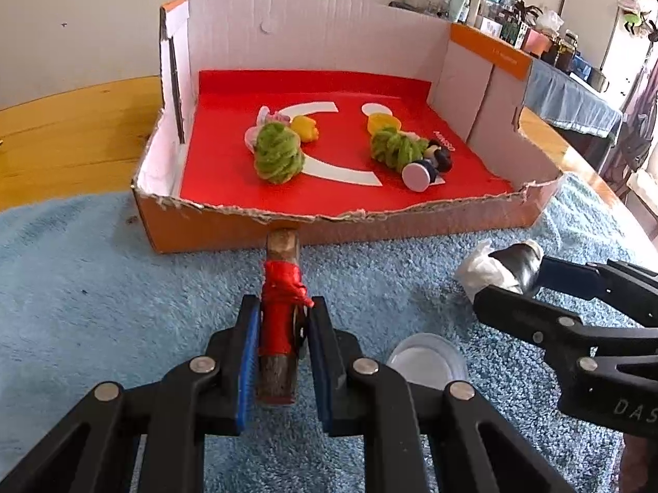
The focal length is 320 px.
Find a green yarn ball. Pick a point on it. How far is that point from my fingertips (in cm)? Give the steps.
Where the fingertips would meet: at (283, 308), depth ≈ 13.1 cm
Green yarn ball: at (278, 156), depth ≈ 18.9 cm
Forward = object depth - fingertip depth = 18.9 - 13.1 = 5.8 cm
Right of the fingertips ≈ -0.3 cm
Down from the fingertips ≈ -7.6 cm
Straight-line distance = sqrt(forward^2 + right^2 + down^2) = sqrt(5.8^2 + (-0.3)^2 + (-7.6)^2) = 9.6 cm
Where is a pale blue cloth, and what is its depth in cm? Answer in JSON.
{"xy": [27, 306], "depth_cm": 13.3}
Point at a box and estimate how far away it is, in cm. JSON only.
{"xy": [229, 50], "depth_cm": 27.2}
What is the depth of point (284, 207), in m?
0.191
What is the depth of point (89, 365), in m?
0.119
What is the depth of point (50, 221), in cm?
17.4
